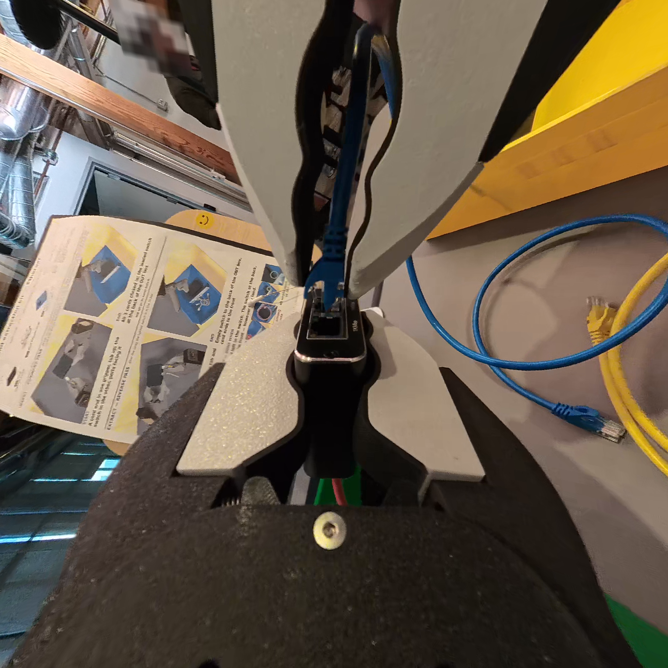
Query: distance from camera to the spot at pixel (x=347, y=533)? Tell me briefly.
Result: 4.9 cm, roughly.
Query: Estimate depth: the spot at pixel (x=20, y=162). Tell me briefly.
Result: Somewhere near 254.1 cm.
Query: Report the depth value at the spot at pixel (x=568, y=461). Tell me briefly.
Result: Maybe 21.6 cm.
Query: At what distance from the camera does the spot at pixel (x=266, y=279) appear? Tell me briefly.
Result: 39.8 cm, roughly.
